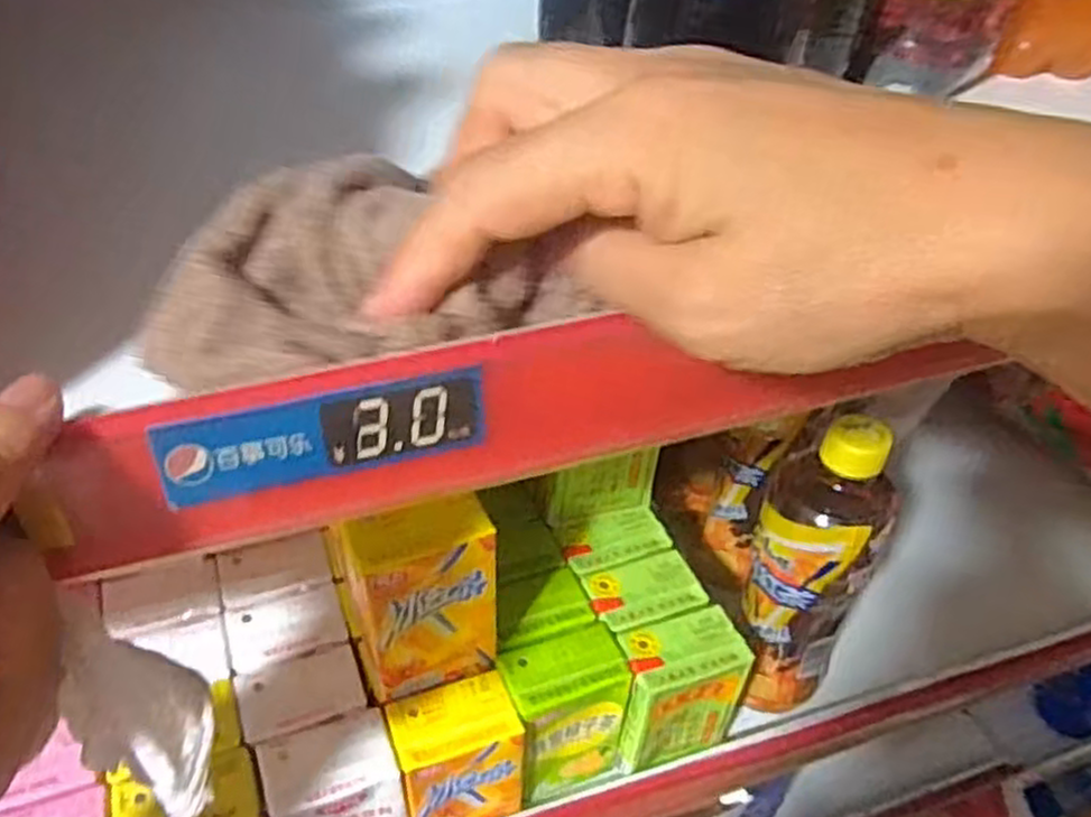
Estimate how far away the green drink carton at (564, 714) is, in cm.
48.4
